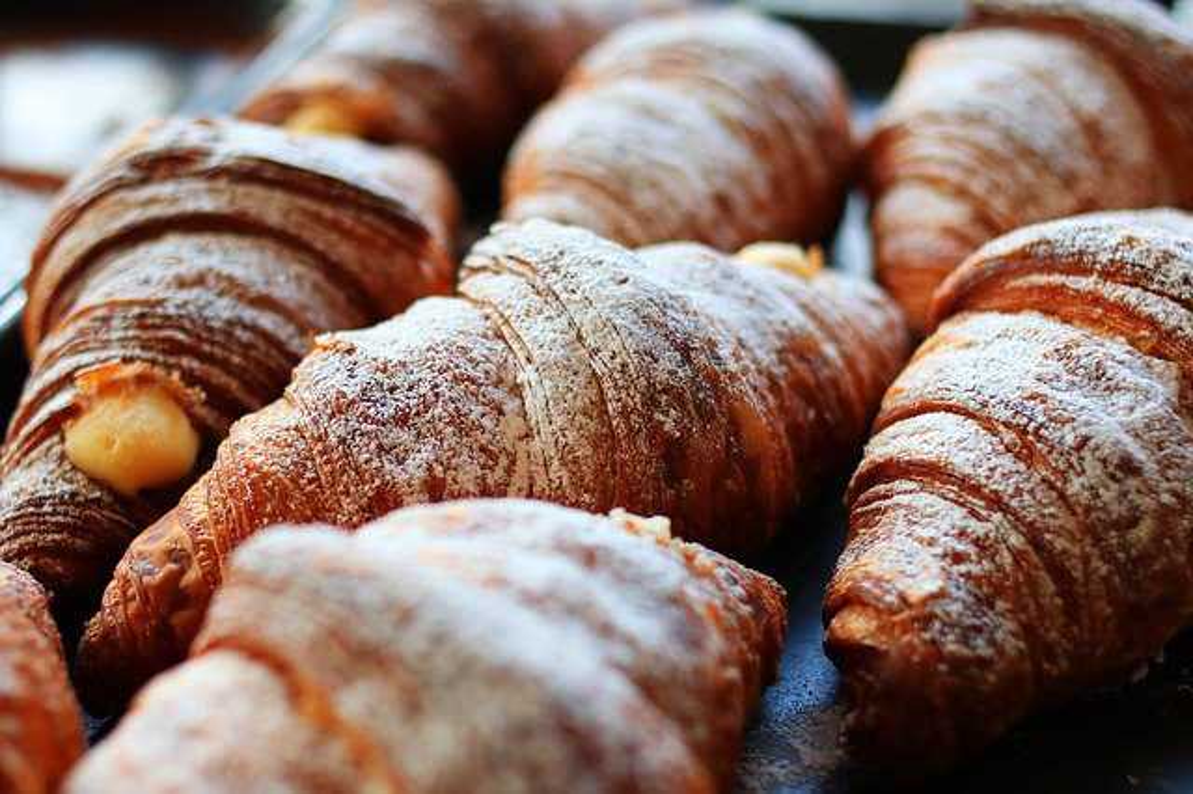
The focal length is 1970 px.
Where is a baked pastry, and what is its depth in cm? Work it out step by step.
Location: (532, 418)
Edge pixels: (118, 569), (895, 312)
Size in the image = √((895 - 118)² + (569 - 312)²) = 818 px
Physical size ≈ 13.5 cm
Depth = focal length · physical size / size in the image = 1970 · 13.5 / 818 = 32.5 cm
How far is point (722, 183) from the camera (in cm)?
42.0
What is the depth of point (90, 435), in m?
0.342
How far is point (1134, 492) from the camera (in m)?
0.311
